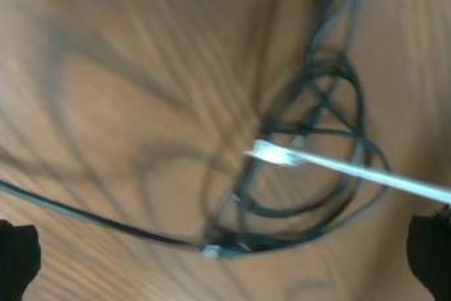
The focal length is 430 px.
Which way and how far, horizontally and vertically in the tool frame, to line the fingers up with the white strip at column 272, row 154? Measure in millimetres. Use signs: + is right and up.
(45, -118)
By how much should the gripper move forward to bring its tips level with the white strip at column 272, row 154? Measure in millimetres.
204
